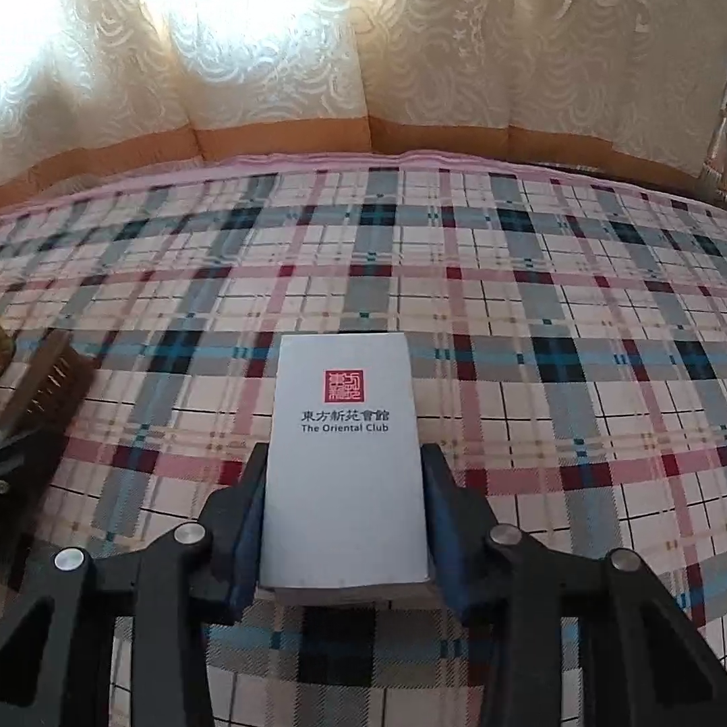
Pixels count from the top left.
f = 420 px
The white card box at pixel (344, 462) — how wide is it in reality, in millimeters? About 40 millimeters across.
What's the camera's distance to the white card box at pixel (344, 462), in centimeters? It's 10.4 centimeters away.
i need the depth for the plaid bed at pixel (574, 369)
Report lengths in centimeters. About 15.4 centimeters from the camera.
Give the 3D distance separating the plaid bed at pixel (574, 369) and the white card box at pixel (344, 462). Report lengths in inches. Just about 4.3 inches.
